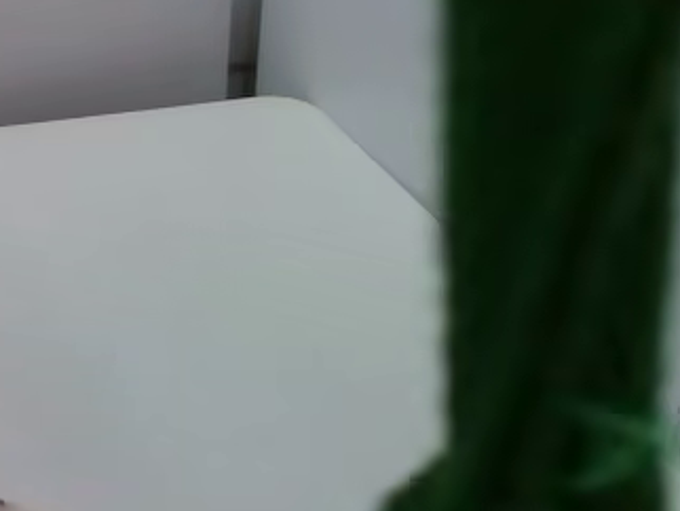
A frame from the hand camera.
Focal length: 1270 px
Question: Relative to the camera, is pixel x=127, y=313 farther off than pixel x=231, y=138?
A. No
B. Yes
Answer: A

Question: Guess how far pixel x=284, y=79 is from the lens.
A. 156.9 cm
B. 751.1 cm
C. 71.7 cm
D. 343.2 cm
Answer: C

Question: Need depth of pixel x=334, y=70 from the camera.
A. 66.7 cm
B. 105.3 cm
Answer: A

Question: Which is closer to where the photo was taken from, pixel x=146, y=252 or pixel x=258, y=51?
A. pixel x=146, y=252
B. pixel x=258, y=51
Answer: A

Question: Pixel x=87, y=355 is how far from the camera?
A. 48.1 cm
B. 117.6 cm
C. 75.2 cm
D. 184.1 cm
Answer: A

Question: For the log: distance between pixel x=146, y=252 and pixel x=87, y=355?
A. 15.9 cm
B. 7.9 cm
Answer: B

